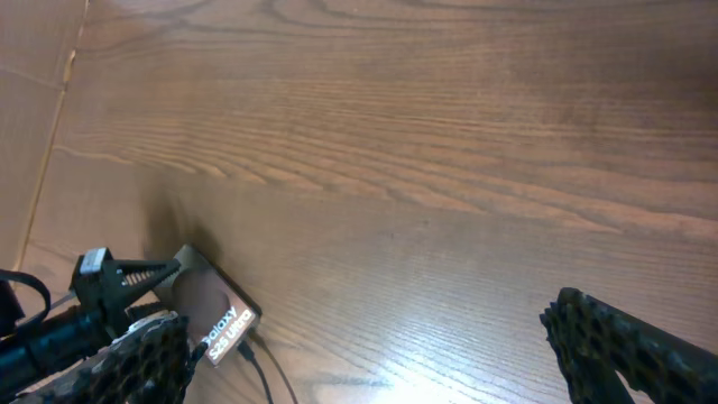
[request] Report the depth value at the point at (95, 76).
1. 158.9 centimetres
2. 105.5 centimetres
3. 70.0 centimetres
[reply] 3. 70.0 centimetres
[request] I need to know which of the point at (346, 174) and the point at (38, 122) is farther from the camera.
1. the point at (38, 122)
2. the point at (346, 174)
[reply] 1. the point at (38, 122)
[request] Checking: how far is the point at (204, 40) from my camera right now?
1. 34.6 centimetres
2. 56.5 centimetres
[reply] 2. 56.5 centimetres
[request] Could you figure out which of the point at (93, 295) and the point at (591, 164) is farther away?
1. the point at (93, 295)
2. the point at (591, 164)
[reply] 1. the point at (93, 295)
[request] Find the real distance, not the image one, between the point at (93, 295) and the point at (38, 122).
1. 55.4 centimetres
2. 95.9 centimetres
[reply] 1. 55.4 centimetres
[request] Camera distance of the point at (406, 75)?
1. 27.0 centimetres
2. 39.9 centimetres
[reply] 2. 39.9 centimetres
[request] what's the real distance the point at (204, 40) to the point at (406, 75)
1. 35.4 centimetres
2. 14.6 centimetres
3. 22.8 centimetres
[reply] 1. 35.4 centimetres
